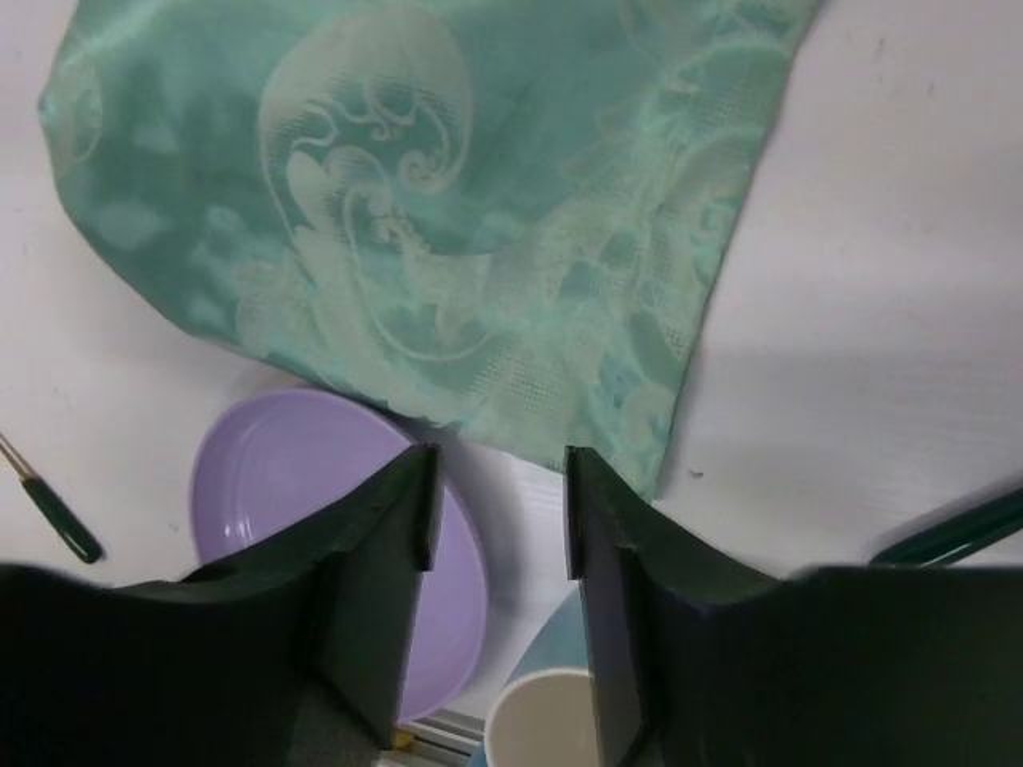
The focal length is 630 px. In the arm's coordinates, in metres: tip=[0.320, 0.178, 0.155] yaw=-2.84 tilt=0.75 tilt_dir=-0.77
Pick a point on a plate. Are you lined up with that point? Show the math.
Plate: pixel (288, 464)
Where the gripper would land if lowered straight down: (639, 362)
Error right in the image: about -0.200 m
Error up in the image: about -0.076 m
Image right, in the arm's axes = (cos(yaw), sin(yaw)) = (cos(-2.84), sin(-2.84)) = (-0.955, -0.297)
Image up, in the arm's axes = (-sin(yaw), cos(yaw)) = (0.297, -0.955)
Move = error right * image right + error up * image up = -0.200 * (-0.955, -0.297) + (-0.076) * (0.297, -0.955) = (0.168, 0.132) m
New position = tip + move = (0.320, 0.178) + (0.168, 0.132) = (0.488, 0.310) m
Length of the move = sqrt(0.168^2 + 0.132^2) = 0.214 m
Lined up (within 0.02 m)? 0.214 >= 0.02, so no
